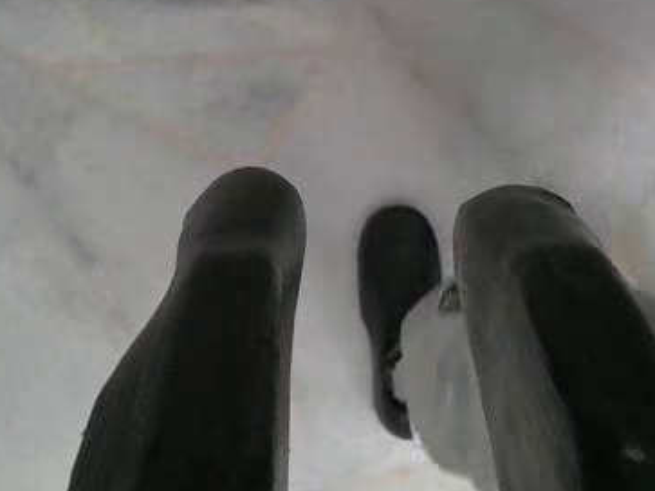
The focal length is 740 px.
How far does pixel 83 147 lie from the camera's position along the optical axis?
2.012ft

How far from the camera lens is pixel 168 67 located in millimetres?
603

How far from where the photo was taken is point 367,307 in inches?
23.87

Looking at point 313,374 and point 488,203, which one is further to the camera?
point 313,374

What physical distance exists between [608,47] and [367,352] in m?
0.335

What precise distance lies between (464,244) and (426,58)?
1.690ft

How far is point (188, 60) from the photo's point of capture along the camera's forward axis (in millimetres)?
602

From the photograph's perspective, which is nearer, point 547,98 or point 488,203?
point 488,203

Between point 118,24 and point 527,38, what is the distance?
1.145ft

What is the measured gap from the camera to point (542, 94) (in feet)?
1.997

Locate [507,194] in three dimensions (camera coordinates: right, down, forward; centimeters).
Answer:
(2.9, -0.8, 11.6)

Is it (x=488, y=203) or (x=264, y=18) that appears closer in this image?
(x=488, y=203)

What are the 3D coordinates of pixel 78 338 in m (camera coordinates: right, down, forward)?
(-0.216, 0.080, 0.638)

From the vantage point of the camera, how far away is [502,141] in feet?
2.015

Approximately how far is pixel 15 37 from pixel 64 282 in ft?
0.703

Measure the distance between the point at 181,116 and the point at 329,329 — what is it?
223mm

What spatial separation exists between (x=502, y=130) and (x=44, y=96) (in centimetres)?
39.3

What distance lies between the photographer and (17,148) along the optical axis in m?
0.614

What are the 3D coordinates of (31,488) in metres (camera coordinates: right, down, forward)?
(-0.260, 0.212, 0.655)

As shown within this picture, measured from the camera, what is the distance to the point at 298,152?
0.614 meters

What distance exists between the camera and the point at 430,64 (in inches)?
23.75
